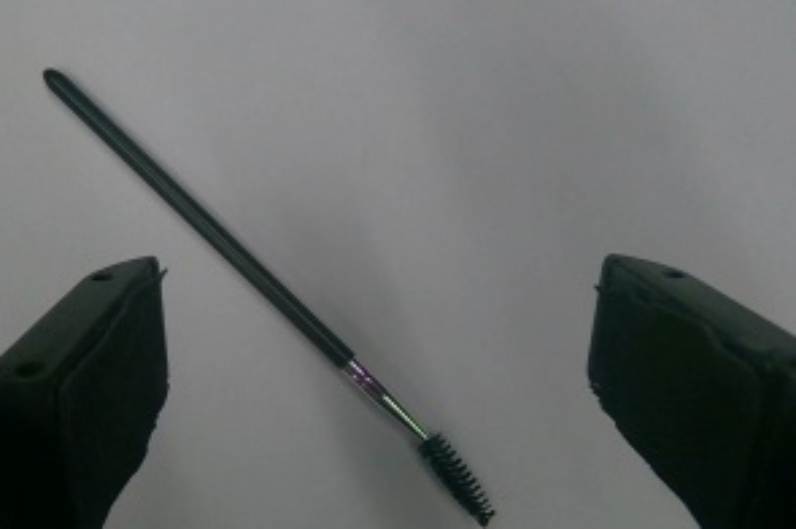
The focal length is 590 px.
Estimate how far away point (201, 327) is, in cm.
16.4
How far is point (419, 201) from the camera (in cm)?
16.5
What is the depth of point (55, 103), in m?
0.166
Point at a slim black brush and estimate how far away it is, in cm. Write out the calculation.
Position in the image: (435, 449)
Edges: (58, 71), (492, 511)
Span in the image = √((492 − 58)² + (511 − 71)²) = 618 px
Real span ≈ 17.2 cm
Depth = focal length × real span / span in the image = 590 × 17.2 / 618 = 16.4 cm
